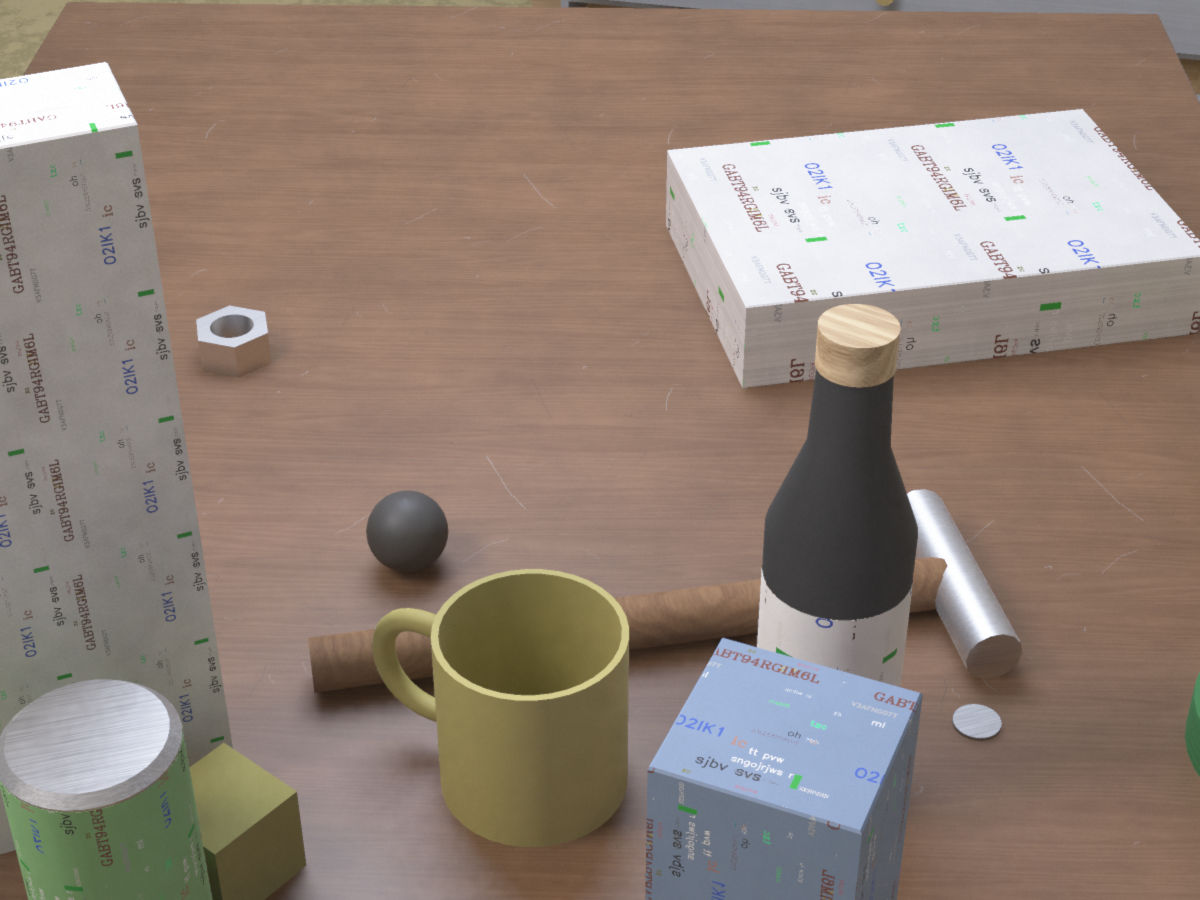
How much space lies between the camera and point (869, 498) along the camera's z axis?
0.750m

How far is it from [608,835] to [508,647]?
93mm

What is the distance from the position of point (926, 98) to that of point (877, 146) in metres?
0.192

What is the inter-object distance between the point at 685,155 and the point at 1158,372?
0.309 m

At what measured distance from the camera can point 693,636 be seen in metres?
0.921

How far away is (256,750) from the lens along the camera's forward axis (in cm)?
87.6

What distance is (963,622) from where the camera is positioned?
0.911 m

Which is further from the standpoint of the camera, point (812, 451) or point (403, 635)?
point (403, 635)

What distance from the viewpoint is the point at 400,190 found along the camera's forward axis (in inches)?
50.68

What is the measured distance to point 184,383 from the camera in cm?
110.8

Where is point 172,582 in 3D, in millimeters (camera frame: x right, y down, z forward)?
(-168, 52, 783)

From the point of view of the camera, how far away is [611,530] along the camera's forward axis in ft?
3.286

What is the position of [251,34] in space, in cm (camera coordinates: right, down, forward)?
(-25.9, -30.9, 148.1)

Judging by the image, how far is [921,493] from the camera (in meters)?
0.982

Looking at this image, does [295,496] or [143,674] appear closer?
[143,674]

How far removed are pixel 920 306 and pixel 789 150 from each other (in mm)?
171

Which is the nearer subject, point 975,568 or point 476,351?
point 975,568
